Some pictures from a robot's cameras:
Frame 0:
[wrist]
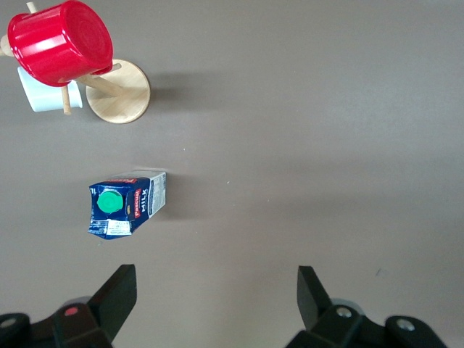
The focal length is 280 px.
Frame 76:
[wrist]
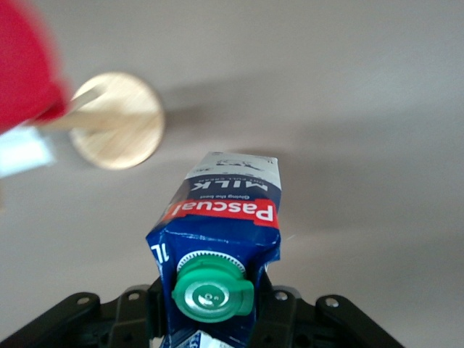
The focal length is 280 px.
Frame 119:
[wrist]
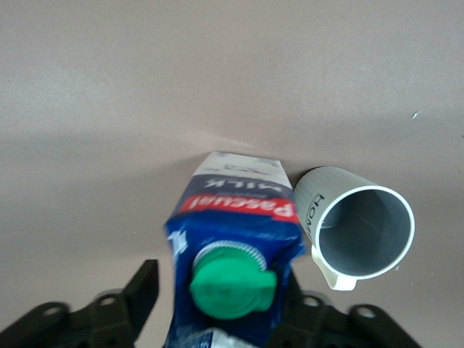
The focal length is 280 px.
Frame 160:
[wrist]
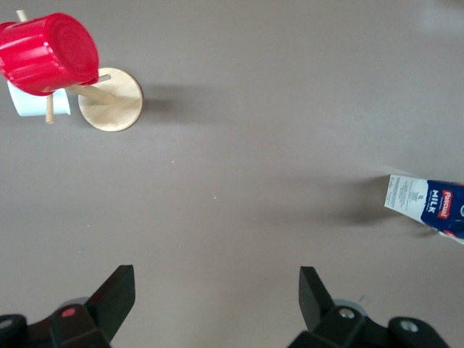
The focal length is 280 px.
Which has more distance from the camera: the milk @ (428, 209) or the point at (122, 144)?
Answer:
The point at (122, 144)
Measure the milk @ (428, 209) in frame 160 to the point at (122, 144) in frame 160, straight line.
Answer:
58.2 cm
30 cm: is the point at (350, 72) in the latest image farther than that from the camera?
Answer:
Yes
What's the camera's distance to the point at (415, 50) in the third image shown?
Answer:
28.5 cm
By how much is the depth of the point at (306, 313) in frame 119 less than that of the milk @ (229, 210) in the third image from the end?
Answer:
3.3 cm
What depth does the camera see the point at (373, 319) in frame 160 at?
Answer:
63.0 cm
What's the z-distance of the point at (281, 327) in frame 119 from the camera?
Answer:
9.0 cm
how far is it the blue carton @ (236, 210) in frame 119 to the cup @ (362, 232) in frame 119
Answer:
19.6 cm
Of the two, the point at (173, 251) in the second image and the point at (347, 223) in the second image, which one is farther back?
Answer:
The point at (347, 223) in the second image
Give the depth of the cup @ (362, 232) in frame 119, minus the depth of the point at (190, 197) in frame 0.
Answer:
-31.7 cm
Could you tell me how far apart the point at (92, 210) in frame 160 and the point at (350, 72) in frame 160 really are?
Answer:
60.7 cm
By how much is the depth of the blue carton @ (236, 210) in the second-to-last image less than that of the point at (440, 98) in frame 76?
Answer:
22.2 cm
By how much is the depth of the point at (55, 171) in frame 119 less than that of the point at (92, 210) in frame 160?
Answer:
28.5 cm
